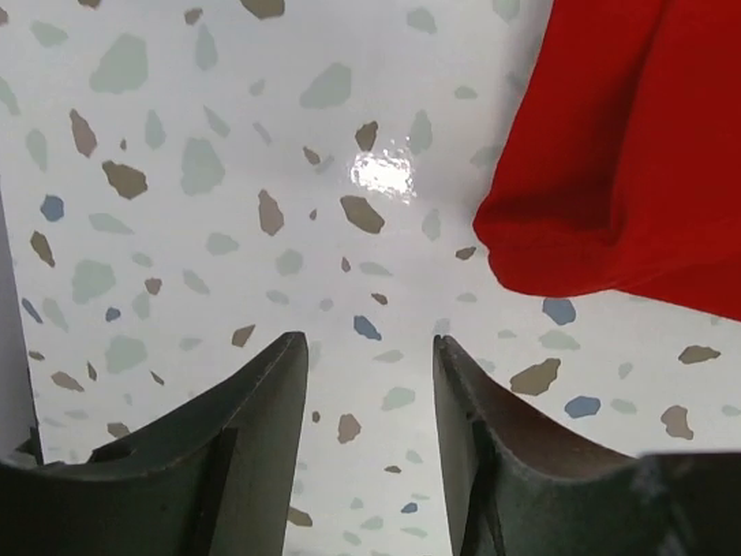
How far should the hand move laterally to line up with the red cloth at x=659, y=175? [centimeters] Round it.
Right by 10 centimeters.
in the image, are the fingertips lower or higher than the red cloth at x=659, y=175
Lower.
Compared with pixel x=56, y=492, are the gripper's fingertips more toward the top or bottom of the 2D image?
Top.
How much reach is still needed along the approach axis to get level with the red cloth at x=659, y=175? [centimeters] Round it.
6 centimeters.
